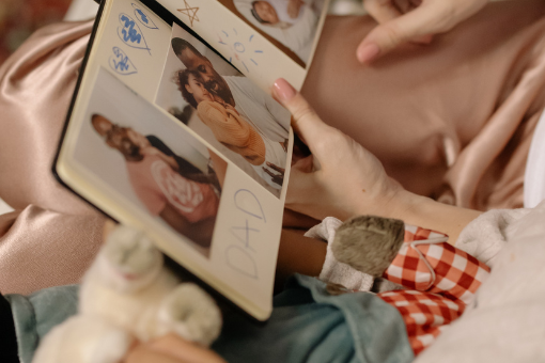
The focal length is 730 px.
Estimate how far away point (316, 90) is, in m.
0.621
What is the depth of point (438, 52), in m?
0.651
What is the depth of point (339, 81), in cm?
62.6
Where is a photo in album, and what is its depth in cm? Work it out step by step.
Pixel: (152, 160)
Opposite edges: (90, 96), (214, 229)
Size in pixels = sqrt((214 - 90)^2 + (229 - 96)^2) = 182 px
Actual size: about 11.0 cm
Depth = focal length * actual size / size in pixels = 730 * 11.0 / 182 = 44.1 cm
